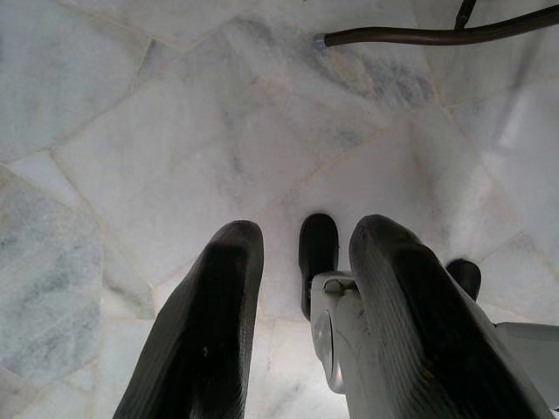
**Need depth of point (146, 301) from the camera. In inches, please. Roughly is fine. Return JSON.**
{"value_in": 26}

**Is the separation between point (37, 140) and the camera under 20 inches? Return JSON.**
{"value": false}

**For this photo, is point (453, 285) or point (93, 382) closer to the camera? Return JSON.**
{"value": "point (453, 285)"}

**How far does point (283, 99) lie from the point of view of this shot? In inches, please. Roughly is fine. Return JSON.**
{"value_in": 26}

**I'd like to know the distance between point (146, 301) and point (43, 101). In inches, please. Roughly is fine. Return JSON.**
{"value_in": 16}

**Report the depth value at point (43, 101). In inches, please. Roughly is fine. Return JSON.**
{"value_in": 26}

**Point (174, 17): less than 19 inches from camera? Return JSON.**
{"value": false}

